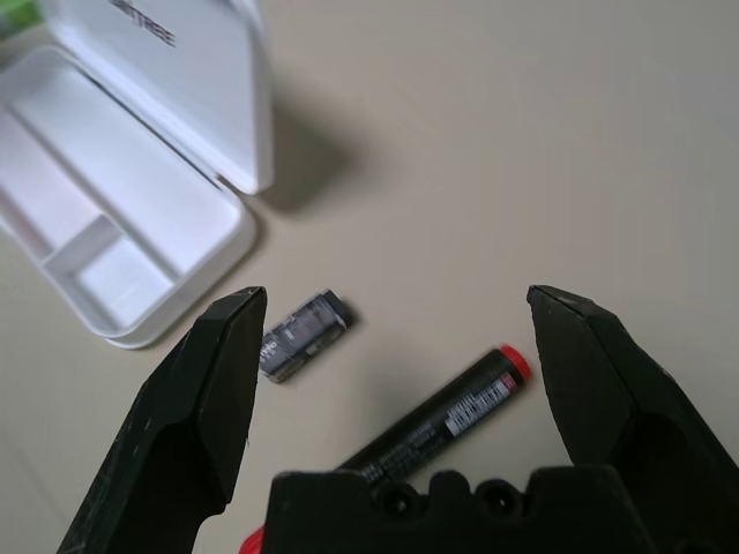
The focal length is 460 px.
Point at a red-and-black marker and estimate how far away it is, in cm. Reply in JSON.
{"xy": [499, 375], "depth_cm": 17.0}
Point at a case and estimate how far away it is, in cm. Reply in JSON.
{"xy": [132, 127], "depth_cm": 25.2}
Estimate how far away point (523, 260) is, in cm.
20.1
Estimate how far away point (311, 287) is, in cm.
20.9
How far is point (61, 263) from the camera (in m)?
0.221
